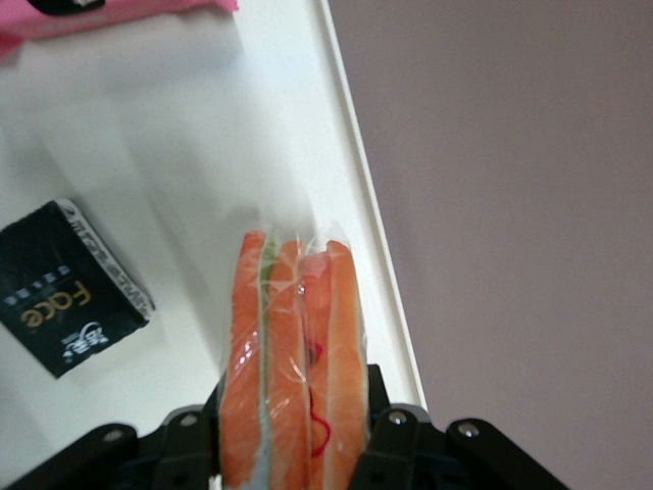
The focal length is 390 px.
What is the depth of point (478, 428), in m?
0.100
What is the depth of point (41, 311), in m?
0.182
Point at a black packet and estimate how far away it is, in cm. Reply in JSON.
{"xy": [69, 287], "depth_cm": 18.3}
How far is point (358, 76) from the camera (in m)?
0.217
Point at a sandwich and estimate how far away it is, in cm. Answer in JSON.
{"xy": [292, 352], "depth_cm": 12.4}
